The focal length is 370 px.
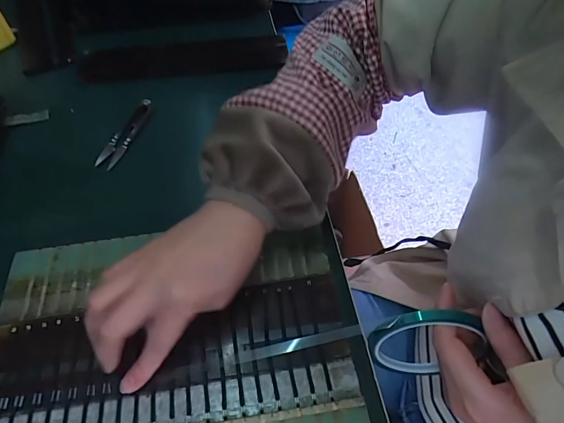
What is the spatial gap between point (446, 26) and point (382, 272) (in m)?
0.294

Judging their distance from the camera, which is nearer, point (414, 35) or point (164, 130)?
point (414, 35)

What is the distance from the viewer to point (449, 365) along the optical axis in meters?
0.249

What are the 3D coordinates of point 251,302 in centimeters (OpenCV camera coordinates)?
(-2.5, 7.3, 30.0)

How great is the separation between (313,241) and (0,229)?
0.286 metres

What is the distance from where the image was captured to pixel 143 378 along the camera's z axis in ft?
0.846

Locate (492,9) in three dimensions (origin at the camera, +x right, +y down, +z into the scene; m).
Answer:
(0.139, -0.133, 0.246)

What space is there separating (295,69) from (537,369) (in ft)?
0.859

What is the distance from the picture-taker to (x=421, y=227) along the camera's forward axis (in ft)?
4.041

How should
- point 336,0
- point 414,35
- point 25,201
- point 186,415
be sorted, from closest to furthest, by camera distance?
point 186,415
point 414,35
point 25,201
point 336,0

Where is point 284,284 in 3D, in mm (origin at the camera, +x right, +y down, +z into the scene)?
(2, 60, 305)

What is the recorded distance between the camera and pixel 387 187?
51.74 inches

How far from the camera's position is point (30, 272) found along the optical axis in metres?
0.316

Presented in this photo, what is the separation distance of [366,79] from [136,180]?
26.8 cm

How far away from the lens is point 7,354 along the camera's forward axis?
0.277 m

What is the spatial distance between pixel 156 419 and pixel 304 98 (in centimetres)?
25.2

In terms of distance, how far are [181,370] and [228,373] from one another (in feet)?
0.109

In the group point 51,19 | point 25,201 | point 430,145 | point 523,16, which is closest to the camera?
point 523,16

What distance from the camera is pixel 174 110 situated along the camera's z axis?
0.524 metres

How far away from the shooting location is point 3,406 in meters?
0.258

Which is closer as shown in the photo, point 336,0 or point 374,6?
point 374,6

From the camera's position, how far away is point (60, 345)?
279 millimetres

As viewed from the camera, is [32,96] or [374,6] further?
[32,96]
